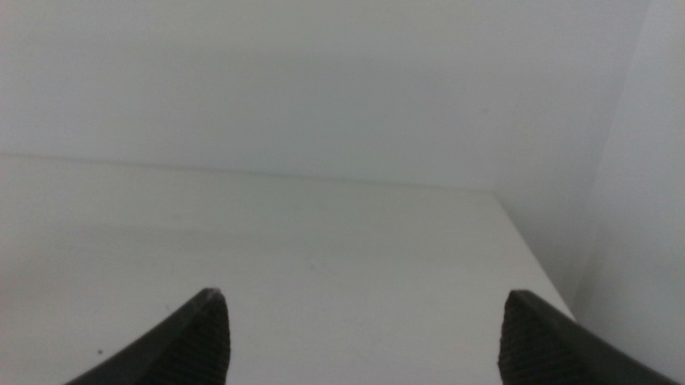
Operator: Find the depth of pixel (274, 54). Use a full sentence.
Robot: Relative to the camera, pixel (274, 54) sits at a depth of 59.5 cm.
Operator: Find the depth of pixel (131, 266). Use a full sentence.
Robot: Relative to the camera, pixel (131, 266) sits at a depth of 43.7 cm.
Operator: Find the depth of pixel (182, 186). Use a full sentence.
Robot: Relative to the camera, pixel (182, 186) sits at a depth of 58.5 cm.
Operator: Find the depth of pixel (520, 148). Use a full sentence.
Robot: Relative to the camera, pixel (520, 148) sits at a depth of 65.1 cm.
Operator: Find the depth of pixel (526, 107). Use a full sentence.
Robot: Relative to the camera, pixel (526, 107) sits at a depth of 62.8 cm.
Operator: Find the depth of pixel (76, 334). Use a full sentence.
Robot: Relative to the camera, pixel (76, 334) sits at a depth of 35.8 cm.
